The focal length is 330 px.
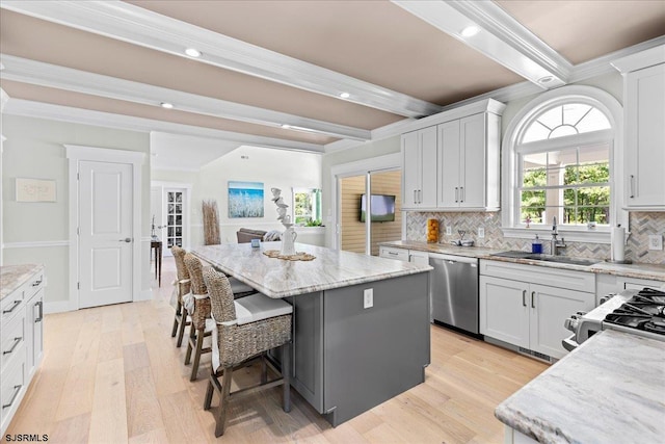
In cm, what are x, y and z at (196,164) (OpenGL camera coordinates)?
(-354, 149, -861)

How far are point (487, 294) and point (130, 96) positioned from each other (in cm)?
406

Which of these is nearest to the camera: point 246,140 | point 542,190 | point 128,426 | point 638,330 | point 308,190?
point 638,330

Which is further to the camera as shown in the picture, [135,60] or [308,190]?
[308,190]

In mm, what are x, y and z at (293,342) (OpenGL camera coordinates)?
(-262, -812, -2221)

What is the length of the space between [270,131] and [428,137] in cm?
260

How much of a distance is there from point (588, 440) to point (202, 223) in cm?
958

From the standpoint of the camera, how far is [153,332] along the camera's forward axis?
3.55m

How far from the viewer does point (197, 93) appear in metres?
3.65

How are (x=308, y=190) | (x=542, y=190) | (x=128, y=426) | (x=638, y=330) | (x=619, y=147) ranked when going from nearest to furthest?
(x=638, y=330)
(x=128, y=426)
(x=619, y=147)
(x=542, y=190)
(x=308, y=190)

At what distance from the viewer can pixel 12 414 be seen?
195 cm

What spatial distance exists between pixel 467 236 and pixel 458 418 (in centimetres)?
234

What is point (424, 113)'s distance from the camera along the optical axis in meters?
4.14

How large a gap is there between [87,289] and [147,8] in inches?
151

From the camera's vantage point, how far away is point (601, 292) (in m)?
2.45

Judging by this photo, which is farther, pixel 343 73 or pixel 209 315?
pixel 343 73

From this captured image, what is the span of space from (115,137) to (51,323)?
246 cm

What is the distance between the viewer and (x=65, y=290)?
431 centimetres

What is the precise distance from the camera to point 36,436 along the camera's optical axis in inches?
75.9

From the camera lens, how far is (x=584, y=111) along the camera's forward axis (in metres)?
3.11

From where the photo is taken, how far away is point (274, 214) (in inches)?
397

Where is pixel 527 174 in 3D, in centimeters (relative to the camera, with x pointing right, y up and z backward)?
(210, 51, -355)
